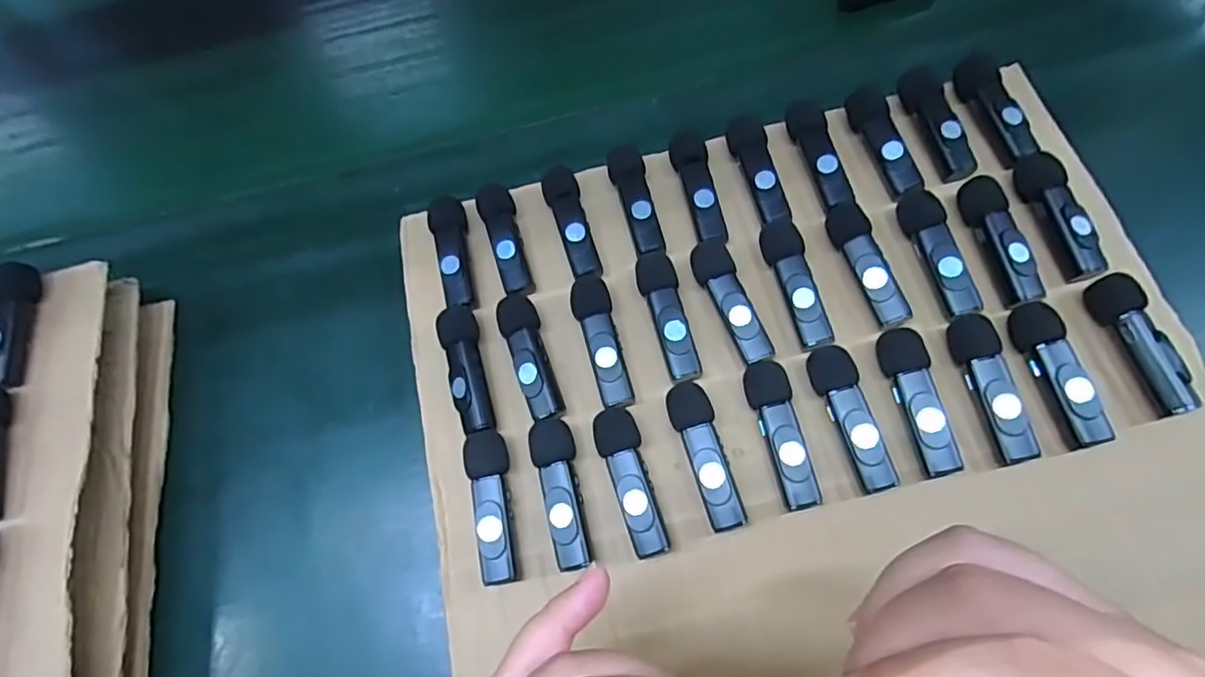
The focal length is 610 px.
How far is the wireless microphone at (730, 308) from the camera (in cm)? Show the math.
Edge pixels: (702, 242), (758, 361)
Actual size across the view ≈ 6.3 cm
Apparent size = √((758 - 702)² + (361 - 242)²) = 132 px
Depth = focal length · actual size / apparent size = 610 · 6.3 / 132 = 29.1 cm
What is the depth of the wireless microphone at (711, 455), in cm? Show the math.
Edge pixels: (679, 383), (736, 528)
Actual size across the view ≈ 6.9 cm
Apparent size = √((736 - 679)² + (528 - 383)²) = 156 px
Depth = focal length · actual size / apparent size = 610 · 6.9 / 156 = 27.0 cm
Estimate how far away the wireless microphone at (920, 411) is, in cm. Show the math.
Edge pixels: (891, 328), (949, 474)
Actual size across the view ≈ 6.8 cm
Apparent size = √((949 - 891)² + (474 - 328)²) = 157 px
Depth = focal length · actual size / apparent size = 610 · 6.8 / 157 = 26.4 cm
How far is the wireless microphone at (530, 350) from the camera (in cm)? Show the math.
Edge pixels: (509, 295), (550, 417)
Actual size across the view ≈ 6.2 cm
Apparent size = √((550 - 509)² + (417 - 295)²) = 129 px
Depth = focal length · actual size / apparent size = 610 · 6.2 / 129 = 29.3 cm
